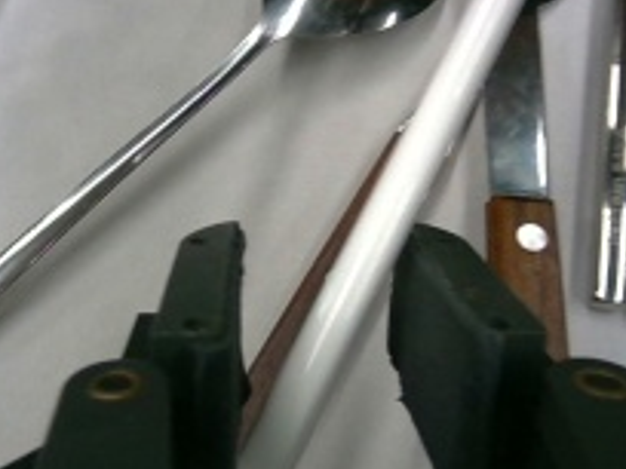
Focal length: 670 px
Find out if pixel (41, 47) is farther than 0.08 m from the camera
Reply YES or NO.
YES
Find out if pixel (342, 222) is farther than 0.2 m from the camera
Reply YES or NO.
NO
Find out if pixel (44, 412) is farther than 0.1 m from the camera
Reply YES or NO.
YES
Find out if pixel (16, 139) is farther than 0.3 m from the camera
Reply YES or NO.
NO
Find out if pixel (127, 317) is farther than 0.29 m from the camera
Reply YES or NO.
NO
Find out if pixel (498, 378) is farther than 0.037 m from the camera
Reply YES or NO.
YES
